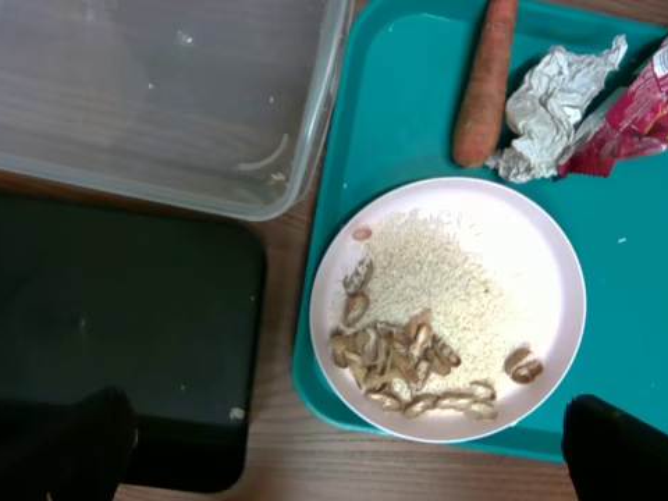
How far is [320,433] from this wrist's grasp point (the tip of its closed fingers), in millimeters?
269

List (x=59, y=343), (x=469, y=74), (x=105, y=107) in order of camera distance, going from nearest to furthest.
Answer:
(x=469, y=74)
(x=105, y=107)
(x=59, y=343)

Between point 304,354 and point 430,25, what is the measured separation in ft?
0.78

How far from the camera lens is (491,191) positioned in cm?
28.8

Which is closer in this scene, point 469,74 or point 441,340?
point 469,74

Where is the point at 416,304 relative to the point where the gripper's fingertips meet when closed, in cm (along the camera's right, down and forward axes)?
(5.5, 0.3, 21.5)

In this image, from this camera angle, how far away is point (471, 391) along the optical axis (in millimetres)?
322

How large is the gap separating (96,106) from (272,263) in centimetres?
15.4

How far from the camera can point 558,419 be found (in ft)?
1.10

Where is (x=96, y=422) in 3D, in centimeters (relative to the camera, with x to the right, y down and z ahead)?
(-4.3, 3.1, 8.3)

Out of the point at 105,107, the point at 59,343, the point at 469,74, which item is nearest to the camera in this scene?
the point at 469,74

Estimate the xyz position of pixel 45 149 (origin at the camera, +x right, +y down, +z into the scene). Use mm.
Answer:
(-192, -67, 306)

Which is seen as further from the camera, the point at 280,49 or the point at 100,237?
the point at 100,237

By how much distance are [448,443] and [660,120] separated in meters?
0.25

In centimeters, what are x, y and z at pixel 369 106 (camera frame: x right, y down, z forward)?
(2.4, -9.5, 29.8)

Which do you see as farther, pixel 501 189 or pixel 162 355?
pixel 162 355

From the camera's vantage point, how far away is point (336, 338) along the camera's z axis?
1.035ft

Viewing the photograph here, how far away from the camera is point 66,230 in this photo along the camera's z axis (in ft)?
1.03

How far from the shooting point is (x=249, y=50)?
0.955 feet

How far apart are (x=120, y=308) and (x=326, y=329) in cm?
14.6

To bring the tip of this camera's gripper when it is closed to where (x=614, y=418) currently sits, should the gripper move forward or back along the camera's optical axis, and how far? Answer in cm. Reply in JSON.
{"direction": "back", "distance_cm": 1.7}

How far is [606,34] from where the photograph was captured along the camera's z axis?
0.28 meters

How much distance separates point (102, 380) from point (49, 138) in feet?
0.57

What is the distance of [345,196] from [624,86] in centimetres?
19.5

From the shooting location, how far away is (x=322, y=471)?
0.35m

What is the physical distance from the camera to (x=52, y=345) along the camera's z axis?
0.33 meters

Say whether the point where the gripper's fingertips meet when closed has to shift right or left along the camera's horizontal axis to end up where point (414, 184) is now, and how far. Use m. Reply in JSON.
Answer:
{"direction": "right", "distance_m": 0.049}
